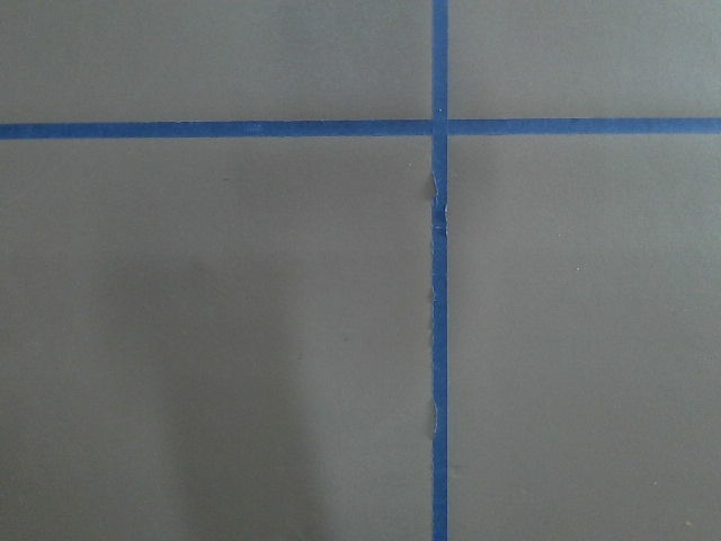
**Depth reading at the point at (103, 99)? Tell me briefly.**
The camera is 33.6 cm from the point at (103, 99).

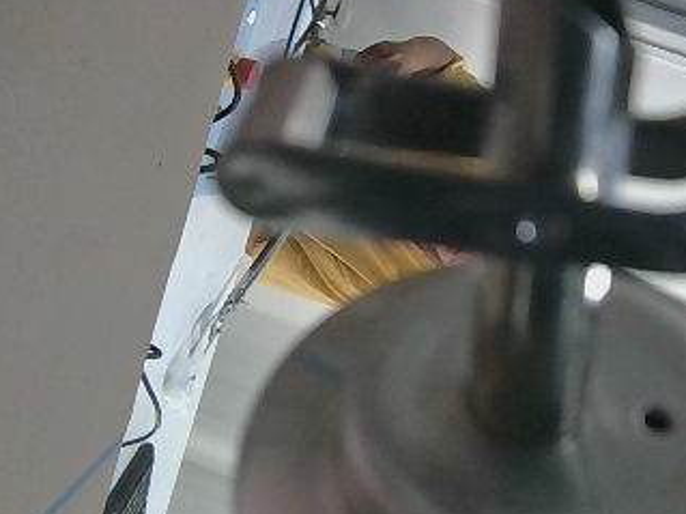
**Depth reading at the point at (519, 102)? Tell me briefly.**
The camera is 12.1 cm from the point at (519, 102).

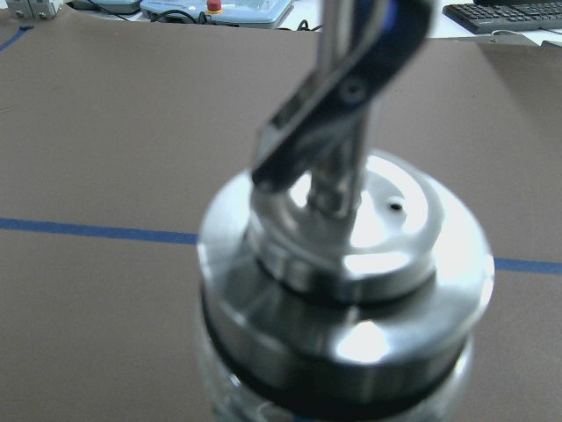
**Depth reading at the point at (369, 34)? Tell me briefly.**
The camera is 8.0 cm from the point at (369, 34).

